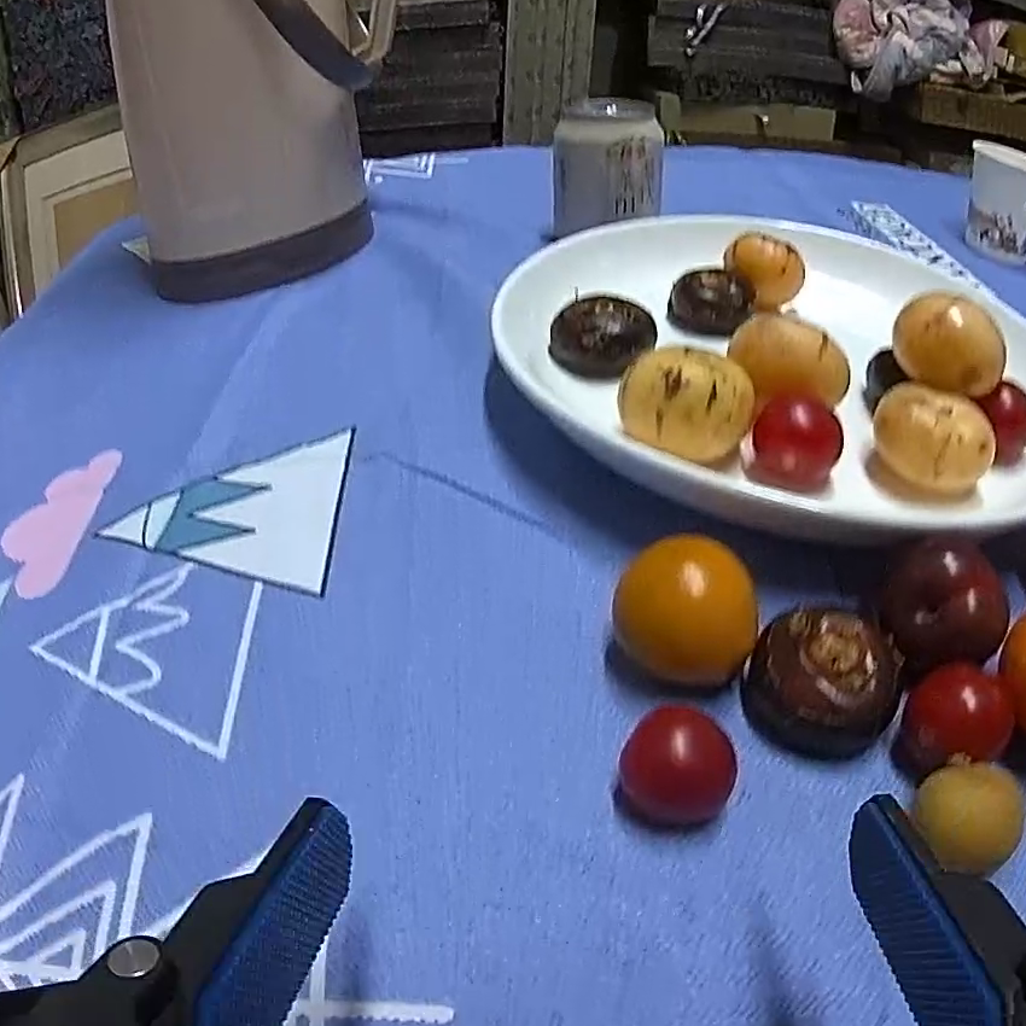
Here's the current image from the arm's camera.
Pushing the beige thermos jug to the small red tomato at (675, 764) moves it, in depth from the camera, closer
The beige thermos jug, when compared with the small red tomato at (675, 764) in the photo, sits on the left.
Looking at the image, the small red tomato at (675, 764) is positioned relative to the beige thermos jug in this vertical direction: down.
